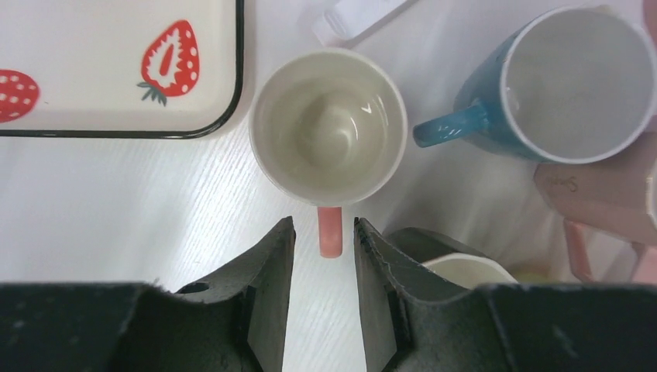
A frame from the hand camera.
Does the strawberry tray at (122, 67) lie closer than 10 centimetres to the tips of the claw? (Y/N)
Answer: N
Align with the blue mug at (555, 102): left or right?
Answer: right
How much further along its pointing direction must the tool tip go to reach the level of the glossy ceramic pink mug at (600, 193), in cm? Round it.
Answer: 4 centimetres
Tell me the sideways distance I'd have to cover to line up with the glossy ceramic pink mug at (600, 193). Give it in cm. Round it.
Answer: 16 centimetres right
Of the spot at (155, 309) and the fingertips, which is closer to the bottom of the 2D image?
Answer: the spot at (155, 309)
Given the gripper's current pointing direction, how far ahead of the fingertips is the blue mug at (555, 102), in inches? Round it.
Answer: 4 inches
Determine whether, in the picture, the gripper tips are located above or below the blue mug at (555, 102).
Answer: below
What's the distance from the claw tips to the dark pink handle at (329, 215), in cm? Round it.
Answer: 4 centimetres
